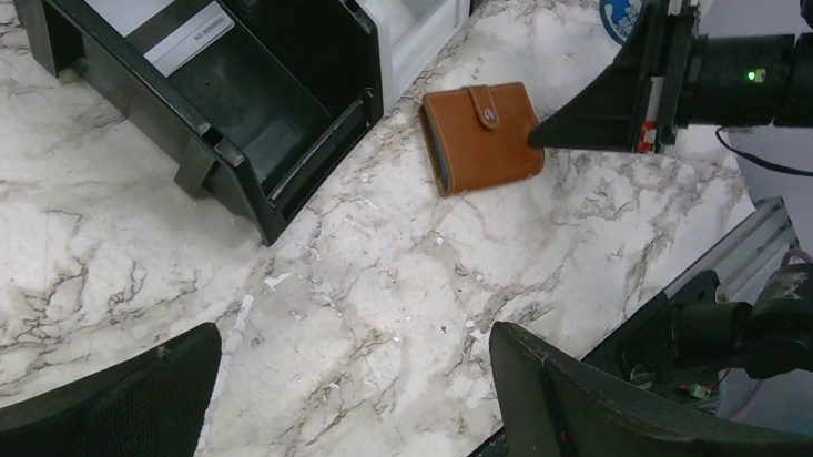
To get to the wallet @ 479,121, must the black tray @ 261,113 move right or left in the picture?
right
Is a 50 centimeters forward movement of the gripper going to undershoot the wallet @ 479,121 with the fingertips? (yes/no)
no
